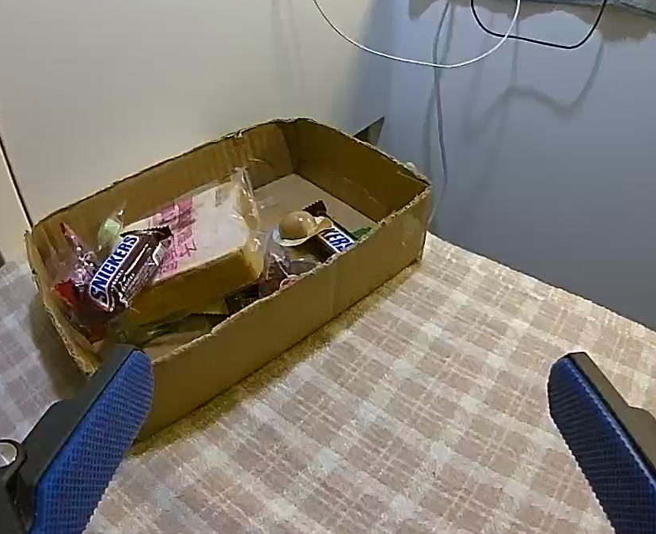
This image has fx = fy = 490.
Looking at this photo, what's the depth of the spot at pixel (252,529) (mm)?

Looks like 223mm.

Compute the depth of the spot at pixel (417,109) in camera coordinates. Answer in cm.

About 80.1cm.

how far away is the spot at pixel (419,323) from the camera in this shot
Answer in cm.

Around 32.9cm.

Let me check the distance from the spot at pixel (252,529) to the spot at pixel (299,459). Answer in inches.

Somewhere around 1.9in.

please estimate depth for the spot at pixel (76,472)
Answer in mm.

About 73mm from the camera.

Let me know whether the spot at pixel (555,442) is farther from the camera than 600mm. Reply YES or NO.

NO

